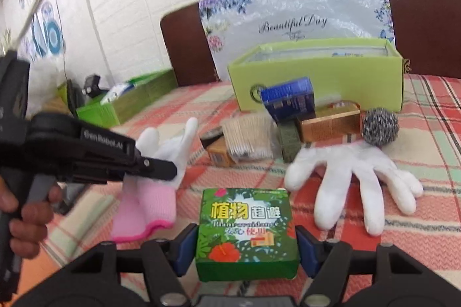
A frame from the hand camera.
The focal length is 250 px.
[request] To hide the part of the green box at x=364, y=72, which half of the photo should you cover, the left or right?
[reply] right
[request] Should someone behind the camera, looking the same way, grab the green box at x=364, y=72 with their left or right hand to avoid reaching across their body?
[reply] right
